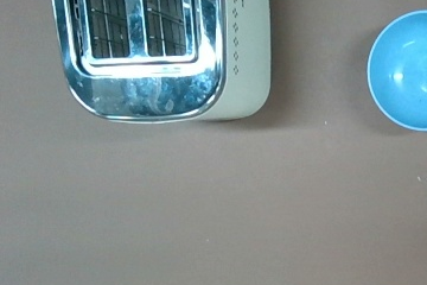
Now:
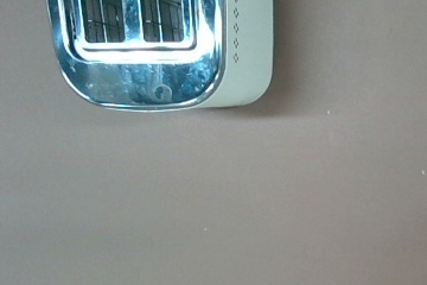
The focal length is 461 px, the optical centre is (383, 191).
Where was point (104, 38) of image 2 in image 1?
[110, 54]
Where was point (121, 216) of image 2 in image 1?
[124, 230]
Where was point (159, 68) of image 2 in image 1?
[163, 81]
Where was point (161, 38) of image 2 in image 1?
[164, 53]
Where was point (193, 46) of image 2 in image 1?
[195, 60]
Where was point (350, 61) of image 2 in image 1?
[345, 72]
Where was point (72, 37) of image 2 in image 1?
[80, 54]
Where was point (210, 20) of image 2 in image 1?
[211, 35]
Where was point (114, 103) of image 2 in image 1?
[119, 116]
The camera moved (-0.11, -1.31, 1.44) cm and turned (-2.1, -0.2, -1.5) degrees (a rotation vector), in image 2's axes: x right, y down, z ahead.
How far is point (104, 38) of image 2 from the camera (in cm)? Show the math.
Match in image 1: (110, 54)
Lens distortion: small
Corrected for the turn = (110, 54) rotated by (2.1, 0.2, 1.5) degrees = (113, 29)
Shift in x = 113 - 104 = 9 px, too small to triangulate
Depth by eye ≈ 40.7 cm
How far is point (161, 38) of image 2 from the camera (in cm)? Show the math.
Match in image 1: (164, 53)
Lens distortion: small
Corrected for the turn = (164, 53) rotated by (2.1, 0.2, 1.5) degrees = (167, 29)
Shift in y = 29 - 38 = -9 px, too small to triangulate
Depth by eye ≈ 40.4 cm
